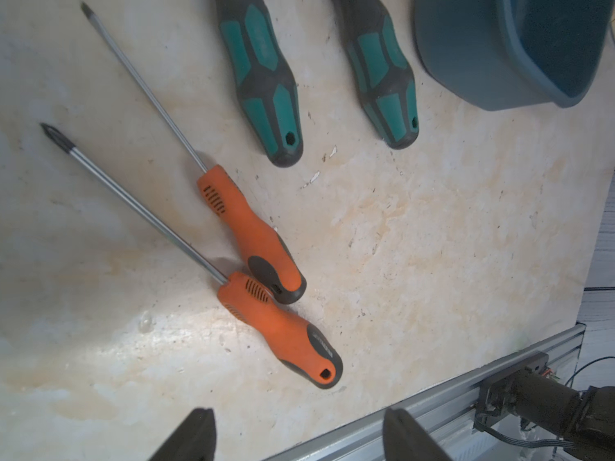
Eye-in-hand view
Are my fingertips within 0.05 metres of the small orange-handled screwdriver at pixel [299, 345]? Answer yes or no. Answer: No
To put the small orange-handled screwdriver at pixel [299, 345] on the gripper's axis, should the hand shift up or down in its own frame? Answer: Down
